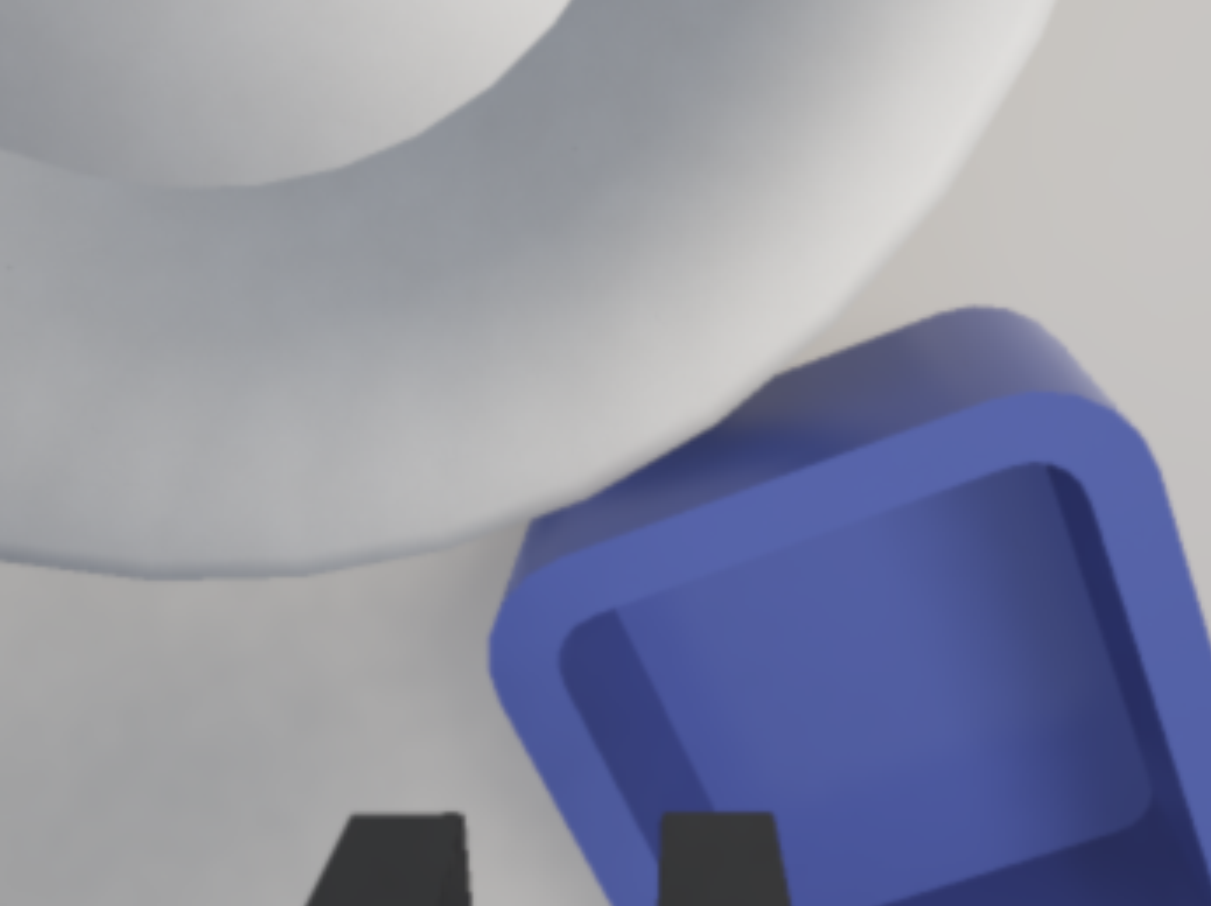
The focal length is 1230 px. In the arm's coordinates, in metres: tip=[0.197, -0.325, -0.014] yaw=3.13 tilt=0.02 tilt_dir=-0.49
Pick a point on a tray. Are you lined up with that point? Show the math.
Tray: at (915, 711)
Going straight down, the gripper lands at: (615, 596)
Error right in the image: about 0.040 m
Error up in the image: about -0.036 m
Image right, in the arm's axes = (cos(yaw), sin(yaw)) = (cos(3.13), sin(3.13)) = (-1.000, 0.012)
Image up, in the arm's axes = (-sin(yaw), cos(yaw)) = (-0.012, -1.000)
Move = error right * image right + error up * image up = 0.040 * (-1.000, 0.012) + (-0.036) * (-0.012, -1.000) = (-0.040, 0.036) m
New position = tip + move = (0.197, -0.325) + (-0.040, 0.036) = (0.157, -0.289) m
Distance to move = sqrt((-0.040)^2 + 0.036^2) = 0.054 m
Lined up (within 0.02 m)? 0.054 >= 0.02, so no
